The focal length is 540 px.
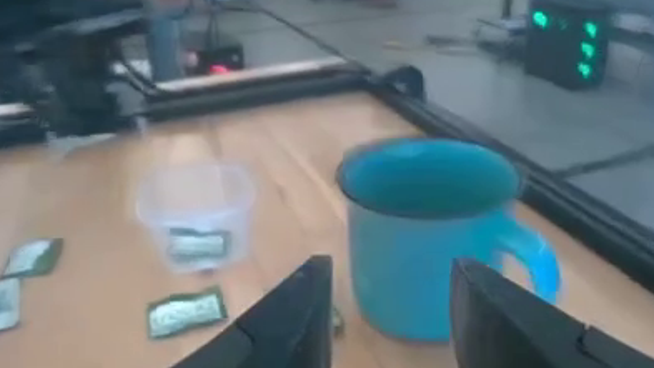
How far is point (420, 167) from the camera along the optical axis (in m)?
0.376

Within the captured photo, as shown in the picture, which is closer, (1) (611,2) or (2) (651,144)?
(2) (651,144)

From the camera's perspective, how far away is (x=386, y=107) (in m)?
0.733

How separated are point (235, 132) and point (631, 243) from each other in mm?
457

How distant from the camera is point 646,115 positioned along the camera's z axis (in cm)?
289.5

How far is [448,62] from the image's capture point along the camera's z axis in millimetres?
3978

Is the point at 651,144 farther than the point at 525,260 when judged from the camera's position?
Yes

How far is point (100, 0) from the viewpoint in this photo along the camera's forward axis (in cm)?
43.7

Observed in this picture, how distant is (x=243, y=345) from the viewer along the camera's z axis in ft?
0.228

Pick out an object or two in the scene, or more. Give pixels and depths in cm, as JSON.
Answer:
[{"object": "mug", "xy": [435, 230], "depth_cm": 29.3}]

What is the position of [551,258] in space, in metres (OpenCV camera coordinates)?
(0.122, 0.041, 0.289)

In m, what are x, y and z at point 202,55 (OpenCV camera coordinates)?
(-0.664, -0.681, 2.929)

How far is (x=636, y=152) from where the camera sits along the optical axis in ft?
8.236

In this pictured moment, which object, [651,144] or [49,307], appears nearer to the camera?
[49,307]

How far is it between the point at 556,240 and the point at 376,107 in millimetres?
366

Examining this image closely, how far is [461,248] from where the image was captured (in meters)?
0.299

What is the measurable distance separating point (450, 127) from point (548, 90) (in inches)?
120.02

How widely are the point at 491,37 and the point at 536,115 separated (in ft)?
4.295
